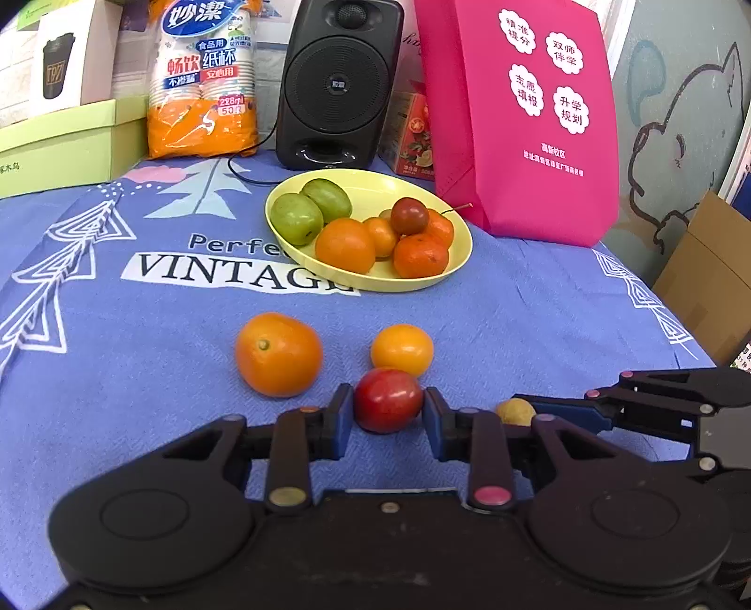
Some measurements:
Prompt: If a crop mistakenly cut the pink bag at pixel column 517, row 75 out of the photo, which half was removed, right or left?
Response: right

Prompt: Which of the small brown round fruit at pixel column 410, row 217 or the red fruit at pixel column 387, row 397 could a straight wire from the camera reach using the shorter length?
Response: the red fruit

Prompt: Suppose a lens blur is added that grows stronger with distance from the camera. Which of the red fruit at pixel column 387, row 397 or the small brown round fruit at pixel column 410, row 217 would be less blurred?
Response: the red fruit

